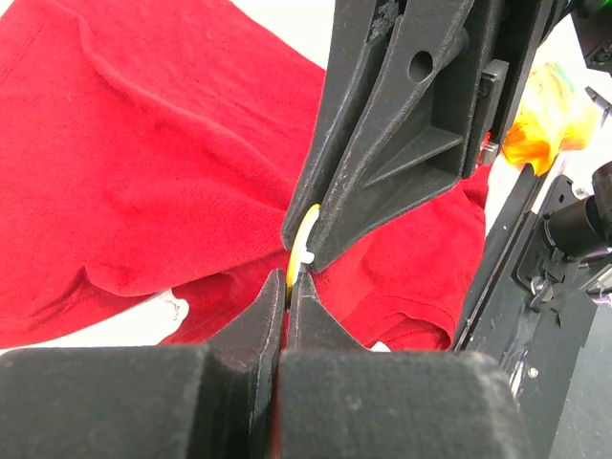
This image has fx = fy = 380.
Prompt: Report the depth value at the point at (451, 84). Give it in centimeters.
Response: about 13.8 centimeters

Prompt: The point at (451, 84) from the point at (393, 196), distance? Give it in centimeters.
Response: about 4.9 centimeters

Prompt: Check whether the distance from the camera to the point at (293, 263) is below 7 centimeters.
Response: no

